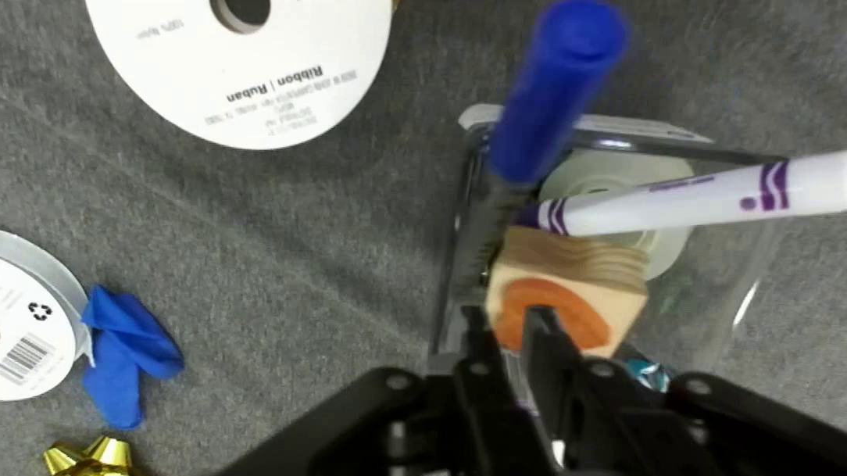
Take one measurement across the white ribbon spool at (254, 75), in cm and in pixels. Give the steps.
Physical span: about 9.1 cm
Endpoints: (119, 75), (376, 75)
Span in the image = 376 - 119 = 257 px
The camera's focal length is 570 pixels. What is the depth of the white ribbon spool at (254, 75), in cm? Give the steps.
Depth = focal length * physical span / span in the image = 570 * 9.1 / 257 = 20.2 cm
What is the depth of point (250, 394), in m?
0.31
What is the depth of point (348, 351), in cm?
29.5
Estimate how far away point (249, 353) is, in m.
0.29
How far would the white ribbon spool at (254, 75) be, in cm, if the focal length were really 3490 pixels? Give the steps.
Depth = focal length * physical span / span in the image = 3490 * 9.1 / 257 = 123.6 cm
